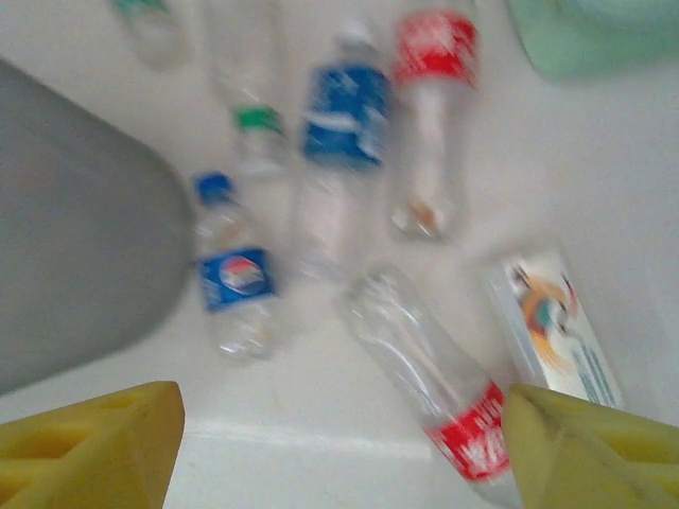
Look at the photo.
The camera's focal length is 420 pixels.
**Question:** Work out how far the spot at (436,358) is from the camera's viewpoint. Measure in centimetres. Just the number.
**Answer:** 30.8

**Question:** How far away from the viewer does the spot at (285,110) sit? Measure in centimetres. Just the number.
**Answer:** 37.2

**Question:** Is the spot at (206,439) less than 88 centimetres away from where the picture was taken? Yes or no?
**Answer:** yes

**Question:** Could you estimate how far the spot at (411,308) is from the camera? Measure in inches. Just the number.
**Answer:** 12.6

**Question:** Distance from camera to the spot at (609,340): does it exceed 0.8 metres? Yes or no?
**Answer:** no

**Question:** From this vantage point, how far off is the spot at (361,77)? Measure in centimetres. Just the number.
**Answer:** 30.3

